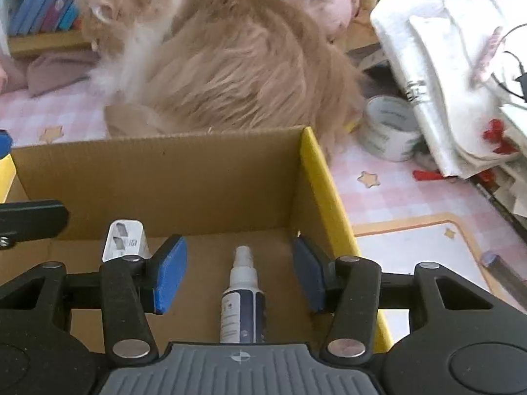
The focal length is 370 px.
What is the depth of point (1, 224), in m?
0.120
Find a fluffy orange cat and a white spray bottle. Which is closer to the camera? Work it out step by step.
Fluffy orange cat: at (231, 55), depth ≈ 36.6 cm
White spray bottle: at (243, 294), depth ≈ 25.3 cm
Depths: 25.3 < 36.6
Closer: white spray bottle
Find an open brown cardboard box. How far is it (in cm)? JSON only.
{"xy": [172, 182], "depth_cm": 28.3}
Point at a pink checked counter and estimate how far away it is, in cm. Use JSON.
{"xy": [392, 201], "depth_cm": 36.8}
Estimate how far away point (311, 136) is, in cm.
25.7
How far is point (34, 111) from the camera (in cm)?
48.3
